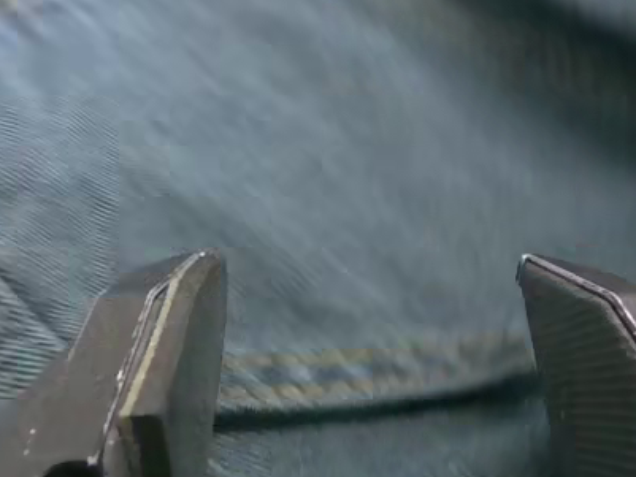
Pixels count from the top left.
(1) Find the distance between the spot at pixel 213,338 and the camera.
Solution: 8.2 cm
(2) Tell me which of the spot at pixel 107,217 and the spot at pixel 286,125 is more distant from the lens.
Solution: The spot at pixel 286,125
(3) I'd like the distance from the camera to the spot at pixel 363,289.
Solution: 12.4 cm
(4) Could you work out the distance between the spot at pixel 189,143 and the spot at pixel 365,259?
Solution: 4.9 cm
